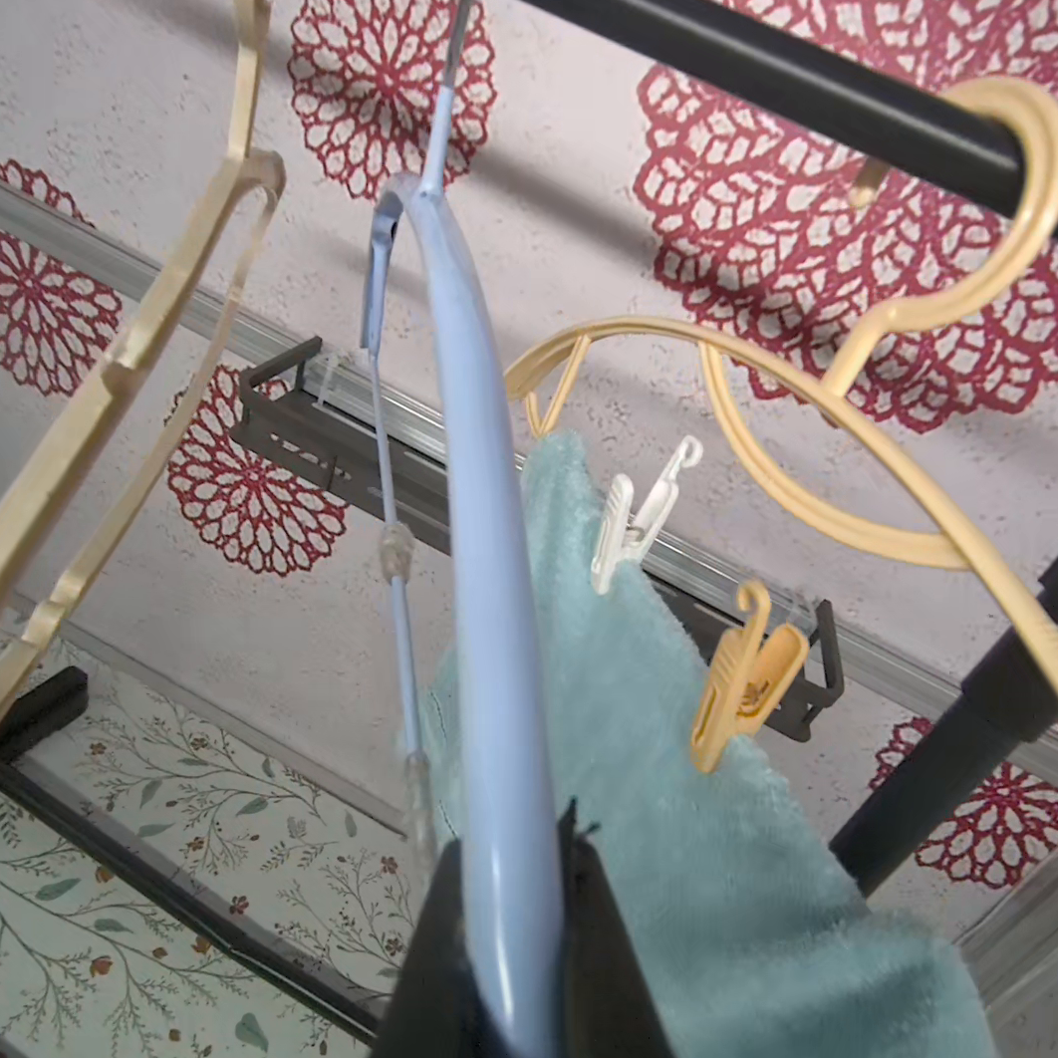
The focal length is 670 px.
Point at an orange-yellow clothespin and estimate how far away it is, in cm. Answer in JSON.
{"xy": [753, 666], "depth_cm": 23.1}
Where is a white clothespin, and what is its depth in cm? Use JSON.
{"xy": [627, 537], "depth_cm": 29.4}
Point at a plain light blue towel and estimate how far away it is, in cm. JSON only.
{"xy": [820, 1006], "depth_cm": 18.3}
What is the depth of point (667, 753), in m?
0.255
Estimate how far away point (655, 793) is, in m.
0.258
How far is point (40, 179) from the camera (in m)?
0.615
